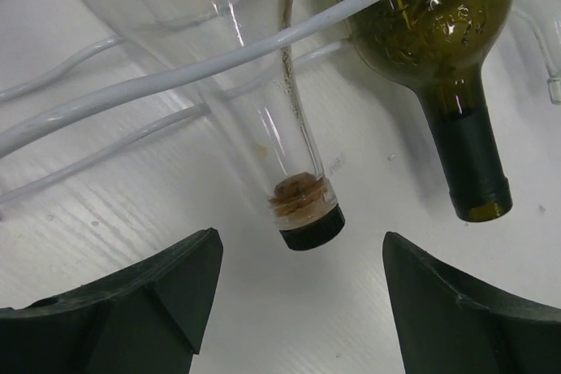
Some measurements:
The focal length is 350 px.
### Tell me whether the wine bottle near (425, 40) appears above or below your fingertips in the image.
above

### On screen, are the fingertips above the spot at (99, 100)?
no

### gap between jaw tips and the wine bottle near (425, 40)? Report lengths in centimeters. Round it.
10

